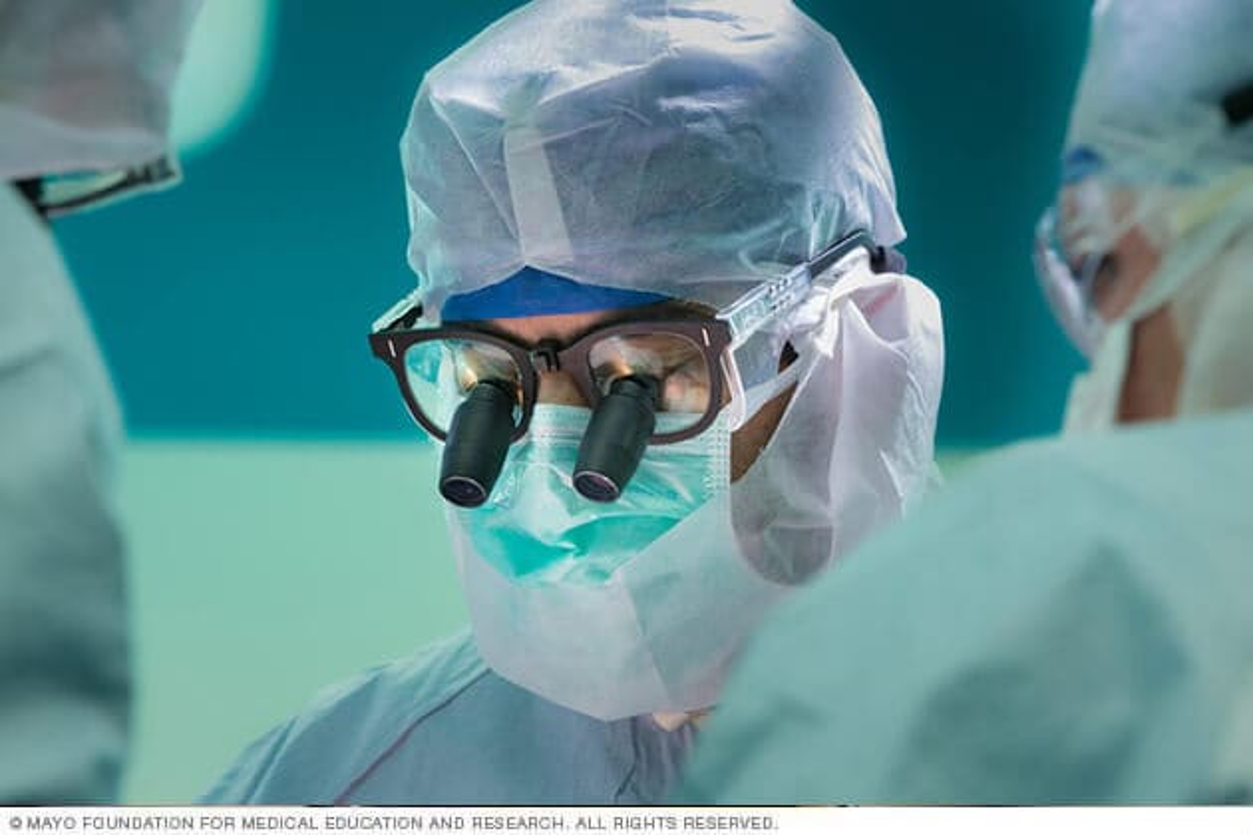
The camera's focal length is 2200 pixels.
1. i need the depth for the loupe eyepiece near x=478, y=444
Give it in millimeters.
Depth: 887 millimeters.
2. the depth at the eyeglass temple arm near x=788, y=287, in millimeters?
908 millimeters from the camera.
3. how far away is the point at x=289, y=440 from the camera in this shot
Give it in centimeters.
Depth: 98.4 centimeters.
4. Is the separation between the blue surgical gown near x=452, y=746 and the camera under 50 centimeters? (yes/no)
no
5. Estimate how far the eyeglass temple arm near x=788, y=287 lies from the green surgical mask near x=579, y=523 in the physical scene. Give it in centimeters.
~13.0 centimeters
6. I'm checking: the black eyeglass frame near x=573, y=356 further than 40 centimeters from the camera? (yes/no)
yes
